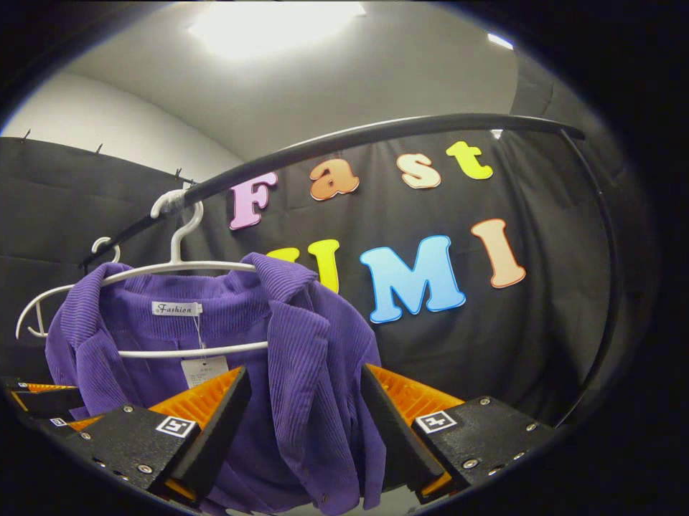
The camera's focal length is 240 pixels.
Query: Is the jacket at pixel (301, 358) set back farther from the camera than pixel (262, 328)? Return a boolean.
Result: false
Query: Depth reading at pixel (326, 274), in m? Digits only.
Result: 0.867
Query: Estimate the distance between the camera and pixel (331, 382). Give it in m. Digits only.
Result: 0.201
Query: Pick the nearer of pixel (261, 99) and pixel (215, 370).
Result: pixel (215, 370)
Query: Camera-wise, pixel (202, 355) or pixel (400, 385), which is closer?
Result: pixel (400, 385)
Query: Judging from the image, how far is the jacket at pixel (301, 358) from pixel (331, 382), in m? Digits only.
Result: 0.076
